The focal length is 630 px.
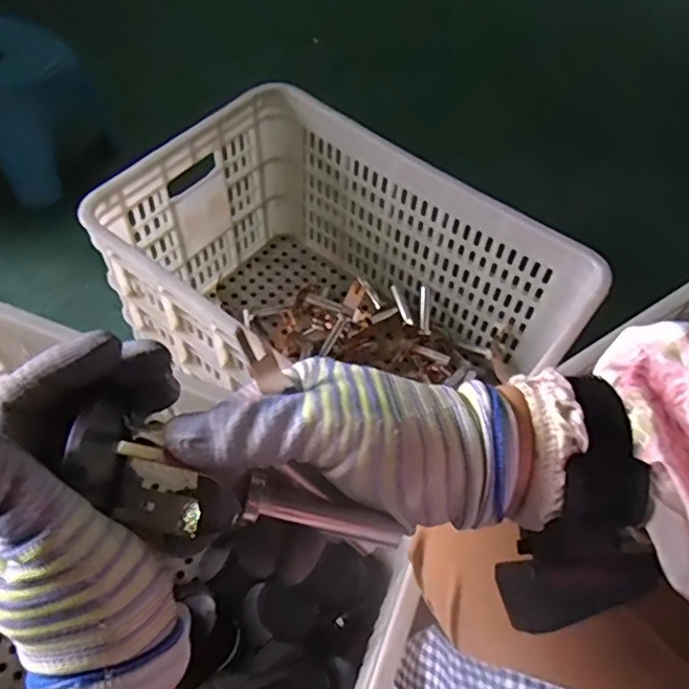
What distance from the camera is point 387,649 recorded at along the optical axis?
18.51 inches

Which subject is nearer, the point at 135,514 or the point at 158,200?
the point at 135,514

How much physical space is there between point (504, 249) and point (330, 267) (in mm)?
326

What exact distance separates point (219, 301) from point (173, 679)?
755mm

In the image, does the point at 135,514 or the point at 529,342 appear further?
the point at 529,342

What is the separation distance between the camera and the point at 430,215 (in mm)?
808

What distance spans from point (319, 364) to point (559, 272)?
0.530 metres

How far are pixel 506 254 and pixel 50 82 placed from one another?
2.664 ft

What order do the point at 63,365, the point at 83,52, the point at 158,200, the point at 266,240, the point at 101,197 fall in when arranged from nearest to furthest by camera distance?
the point at 63,365 → the point at 101,197 → the point at 158,200 → the point at 266,240 → the point at 83,52

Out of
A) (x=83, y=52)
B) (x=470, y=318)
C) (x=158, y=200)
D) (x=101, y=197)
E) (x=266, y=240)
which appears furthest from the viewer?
(x=83, y=52)

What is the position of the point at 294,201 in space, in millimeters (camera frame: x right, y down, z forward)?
(-79, -228, 1007)

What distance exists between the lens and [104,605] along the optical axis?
0.223m

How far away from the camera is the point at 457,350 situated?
0.917 metres

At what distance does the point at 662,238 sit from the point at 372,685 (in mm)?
1620

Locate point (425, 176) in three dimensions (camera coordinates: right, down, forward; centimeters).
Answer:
(9.9, -20.5, 77.3)

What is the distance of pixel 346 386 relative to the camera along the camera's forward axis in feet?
0.844

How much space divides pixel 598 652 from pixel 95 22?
167.2 cm

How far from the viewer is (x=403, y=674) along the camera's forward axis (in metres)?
0.496

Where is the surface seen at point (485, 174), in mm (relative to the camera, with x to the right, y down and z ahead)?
(456, -551, 2046)

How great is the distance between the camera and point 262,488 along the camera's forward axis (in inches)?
10.68

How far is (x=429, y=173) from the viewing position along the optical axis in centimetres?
76.8

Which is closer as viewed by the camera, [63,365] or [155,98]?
[63,365]

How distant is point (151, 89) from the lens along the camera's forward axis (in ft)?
5.287
